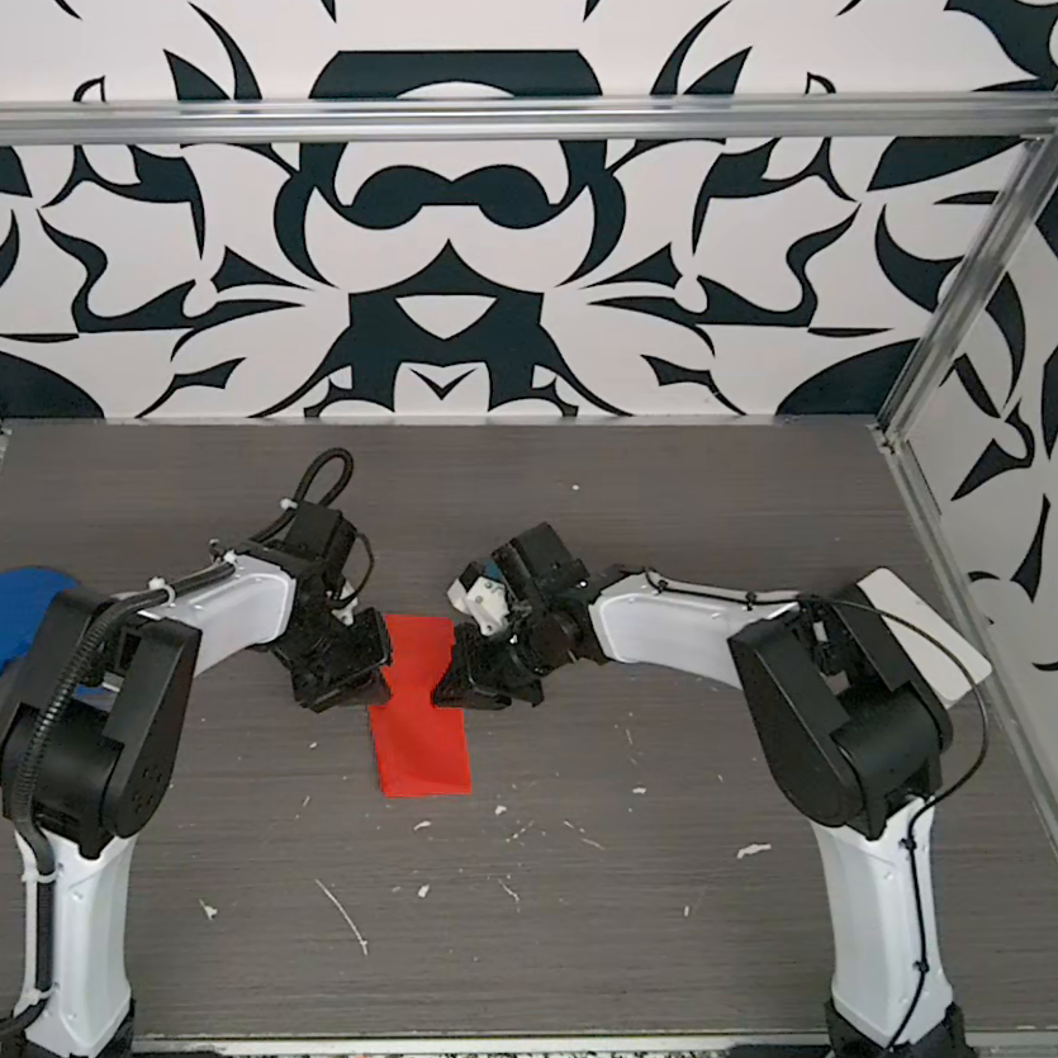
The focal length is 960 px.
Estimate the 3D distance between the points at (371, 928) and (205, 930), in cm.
14.7
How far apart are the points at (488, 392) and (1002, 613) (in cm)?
65.5
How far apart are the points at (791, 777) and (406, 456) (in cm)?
75.3
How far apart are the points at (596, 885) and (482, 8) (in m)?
0.814
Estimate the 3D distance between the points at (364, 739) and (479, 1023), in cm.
27.5
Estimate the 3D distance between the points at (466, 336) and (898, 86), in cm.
51.7
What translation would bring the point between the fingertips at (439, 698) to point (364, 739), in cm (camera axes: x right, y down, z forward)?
-7.6, 3.4, -3.3
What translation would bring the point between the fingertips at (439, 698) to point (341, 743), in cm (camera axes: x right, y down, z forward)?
-9.8, 3.7, -3.7
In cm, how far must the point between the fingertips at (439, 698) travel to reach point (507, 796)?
12.3
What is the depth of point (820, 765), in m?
0.556
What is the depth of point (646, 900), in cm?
86.2
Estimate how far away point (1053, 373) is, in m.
1.001
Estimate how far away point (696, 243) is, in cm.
110.1
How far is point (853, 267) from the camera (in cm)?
113.1
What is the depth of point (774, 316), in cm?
118.6
